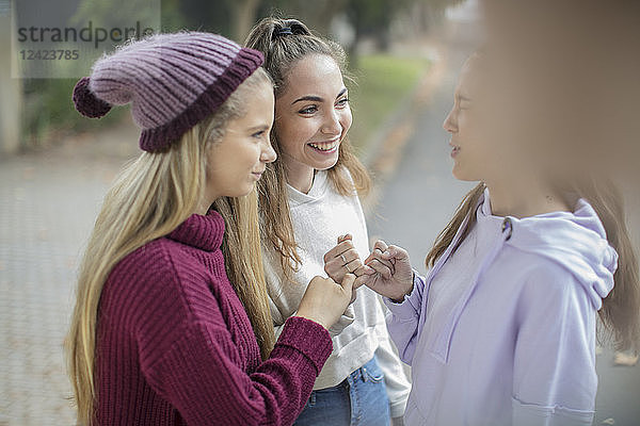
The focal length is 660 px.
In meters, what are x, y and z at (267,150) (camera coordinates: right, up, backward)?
(-0.11, 0.13, -1.40)

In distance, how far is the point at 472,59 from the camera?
2.88ft

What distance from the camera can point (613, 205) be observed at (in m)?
1.06

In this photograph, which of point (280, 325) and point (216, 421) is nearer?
point (216, 421)

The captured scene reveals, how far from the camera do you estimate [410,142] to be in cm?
968

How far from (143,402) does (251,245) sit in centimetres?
44

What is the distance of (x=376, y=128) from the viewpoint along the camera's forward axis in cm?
935

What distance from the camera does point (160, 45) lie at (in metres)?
1.30

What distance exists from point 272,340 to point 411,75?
14934 mm

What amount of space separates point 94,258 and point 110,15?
10.1 ft

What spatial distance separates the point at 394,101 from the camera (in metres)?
12.1

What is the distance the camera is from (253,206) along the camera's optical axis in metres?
1.60

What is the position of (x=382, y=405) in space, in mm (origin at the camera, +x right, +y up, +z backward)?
(171, -527, -1818)

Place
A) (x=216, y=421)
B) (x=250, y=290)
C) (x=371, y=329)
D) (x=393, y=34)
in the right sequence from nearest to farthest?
1. (x=216, y=421)
2. (x=250, y=290)
3. (x=371, y=329)
4. (x=393, y=34)

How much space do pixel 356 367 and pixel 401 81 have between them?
1336cm

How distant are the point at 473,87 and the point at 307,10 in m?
11.2

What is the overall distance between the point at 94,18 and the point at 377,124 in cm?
619

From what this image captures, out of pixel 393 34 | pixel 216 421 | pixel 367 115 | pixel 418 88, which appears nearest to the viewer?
pixel 216 421

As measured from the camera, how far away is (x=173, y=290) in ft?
3.99

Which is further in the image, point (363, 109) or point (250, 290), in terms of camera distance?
point (363, 109)

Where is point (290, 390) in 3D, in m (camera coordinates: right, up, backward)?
(-0.06, -0.36, -1.34)

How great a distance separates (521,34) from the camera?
642mm

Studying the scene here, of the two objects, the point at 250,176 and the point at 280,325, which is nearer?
the point at 250,176
